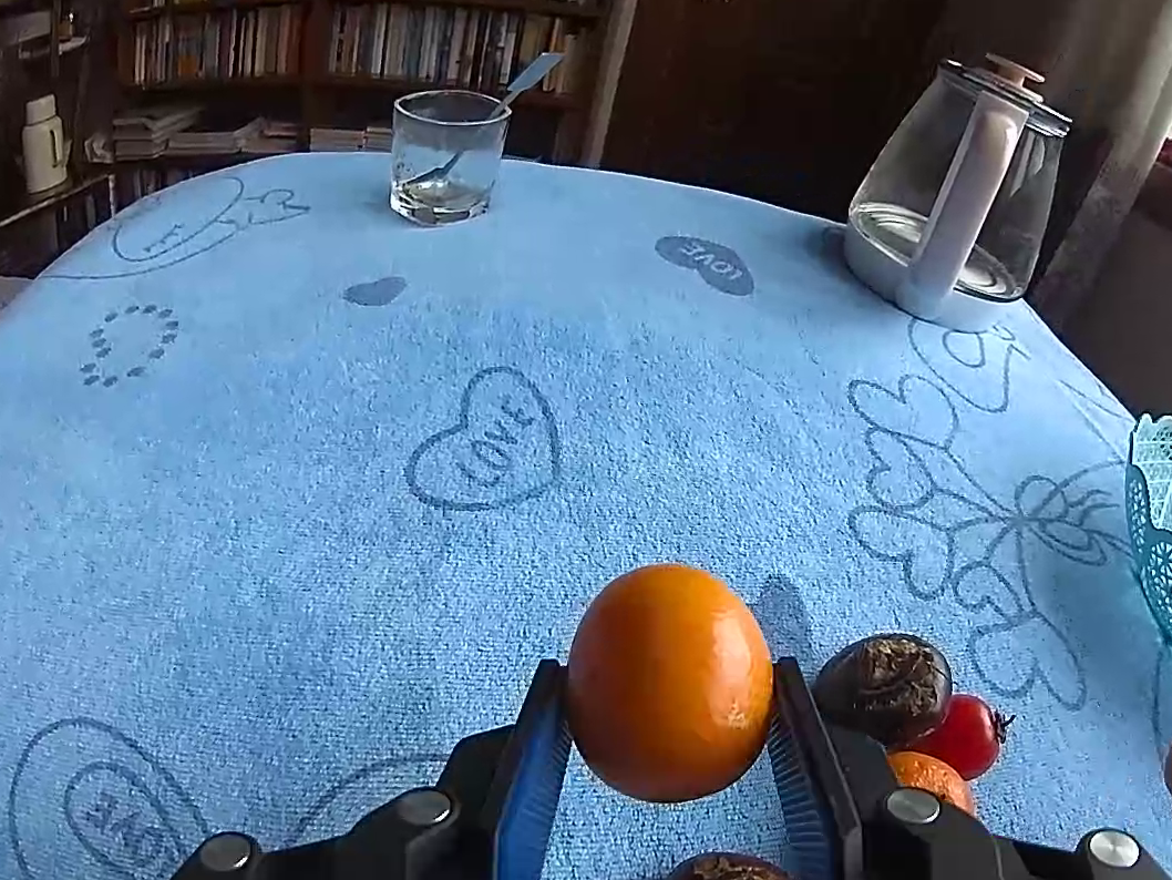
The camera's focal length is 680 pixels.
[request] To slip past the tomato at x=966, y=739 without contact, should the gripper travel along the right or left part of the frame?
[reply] Left.
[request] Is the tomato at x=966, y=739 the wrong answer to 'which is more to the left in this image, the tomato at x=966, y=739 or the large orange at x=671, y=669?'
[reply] Yes.
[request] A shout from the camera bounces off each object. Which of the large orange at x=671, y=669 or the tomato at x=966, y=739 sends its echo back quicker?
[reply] The large orange.
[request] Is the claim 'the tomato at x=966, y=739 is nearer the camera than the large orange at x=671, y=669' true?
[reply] No.
